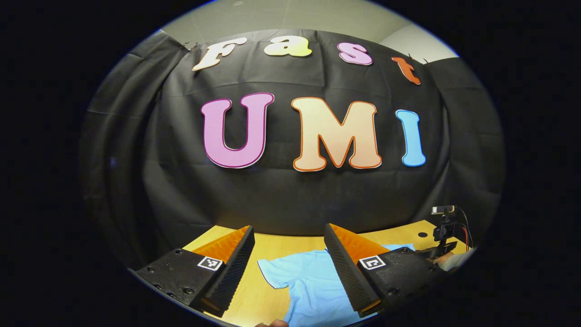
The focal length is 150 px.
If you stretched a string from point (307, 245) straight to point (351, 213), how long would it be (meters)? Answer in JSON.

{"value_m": 0.213}

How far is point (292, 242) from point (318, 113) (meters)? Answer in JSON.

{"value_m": 0.538}

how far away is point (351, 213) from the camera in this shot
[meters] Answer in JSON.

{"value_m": 0.487}

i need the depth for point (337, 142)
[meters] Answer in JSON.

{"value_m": 0.472}

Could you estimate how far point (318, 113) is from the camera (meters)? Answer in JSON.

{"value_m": 0.472}

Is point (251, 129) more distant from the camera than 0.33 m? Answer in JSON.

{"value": true}

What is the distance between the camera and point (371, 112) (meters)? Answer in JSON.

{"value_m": 0.467}

